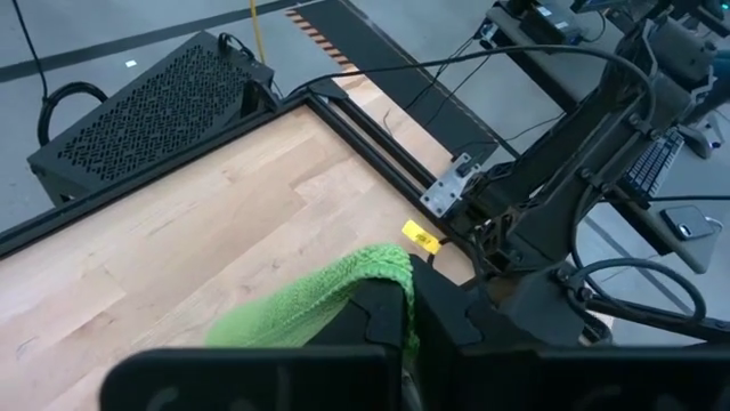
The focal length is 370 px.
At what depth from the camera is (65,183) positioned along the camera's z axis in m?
0.748

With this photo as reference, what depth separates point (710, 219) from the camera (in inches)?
35.49

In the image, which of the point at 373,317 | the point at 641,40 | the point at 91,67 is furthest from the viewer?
the point at 91,67

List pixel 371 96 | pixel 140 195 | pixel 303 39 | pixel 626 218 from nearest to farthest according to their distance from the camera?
pixel 140 195, pixel 371 96, pixel 626 218, pixel 303 39

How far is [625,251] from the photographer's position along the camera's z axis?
222.9cm

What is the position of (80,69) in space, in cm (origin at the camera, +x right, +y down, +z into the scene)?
(-117.0, -56.8, 148.5)

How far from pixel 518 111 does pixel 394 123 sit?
1.942m

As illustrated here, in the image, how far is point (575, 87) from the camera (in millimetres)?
865

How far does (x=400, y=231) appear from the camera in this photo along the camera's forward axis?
0.635m

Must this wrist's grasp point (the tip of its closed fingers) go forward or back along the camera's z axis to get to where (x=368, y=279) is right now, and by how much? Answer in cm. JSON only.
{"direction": "back", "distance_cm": 2.1}

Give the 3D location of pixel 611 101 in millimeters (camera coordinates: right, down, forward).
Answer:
(268, -118, 402)

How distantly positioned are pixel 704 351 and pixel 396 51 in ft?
8.422

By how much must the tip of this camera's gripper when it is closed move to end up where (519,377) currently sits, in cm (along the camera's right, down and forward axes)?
(0.7, 0.0, -6.9)

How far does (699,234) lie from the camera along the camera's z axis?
85.2 cm

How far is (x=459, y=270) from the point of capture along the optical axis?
639mm

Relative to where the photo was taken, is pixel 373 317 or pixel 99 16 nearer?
pixel 373 317

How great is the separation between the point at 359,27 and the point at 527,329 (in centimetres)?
244.7

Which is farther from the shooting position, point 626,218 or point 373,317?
point 626,218

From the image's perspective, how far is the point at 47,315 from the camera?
1.284ft

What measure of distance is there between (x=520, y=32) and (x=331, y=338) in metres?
1.059

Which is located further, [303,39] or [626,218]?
[303,39]

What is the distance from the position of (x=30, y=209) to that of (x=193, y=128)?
0.735m

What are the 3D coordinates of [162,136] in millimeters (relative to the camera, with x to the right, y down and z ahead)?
(-479, -168, 856)

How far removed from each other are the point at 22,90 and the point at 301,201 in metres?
1.469

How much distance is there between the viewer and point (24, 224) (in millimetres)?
409

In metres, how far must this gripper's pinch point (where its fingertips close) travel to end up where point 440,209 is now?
0.567

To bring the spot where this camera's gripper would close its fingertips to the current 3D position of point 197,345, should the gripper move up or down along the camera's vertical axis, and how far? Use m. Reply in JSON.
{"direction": "down", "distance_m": 0.142}
